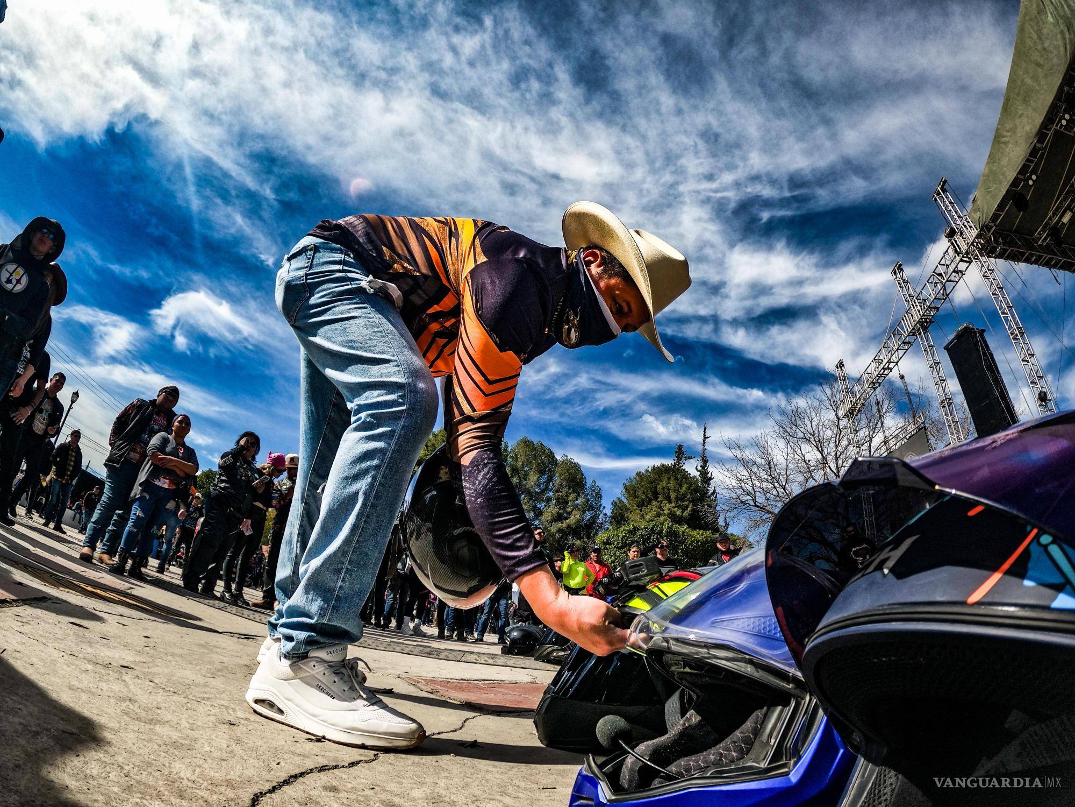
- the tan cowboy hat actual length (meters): 0.39
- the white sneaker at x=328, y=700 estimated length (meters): 0.31
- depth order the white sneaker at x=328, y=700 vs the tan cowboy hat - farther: tan cowboy hat
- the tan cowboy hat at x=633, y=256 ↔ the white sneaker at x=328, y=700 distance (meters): 0.97
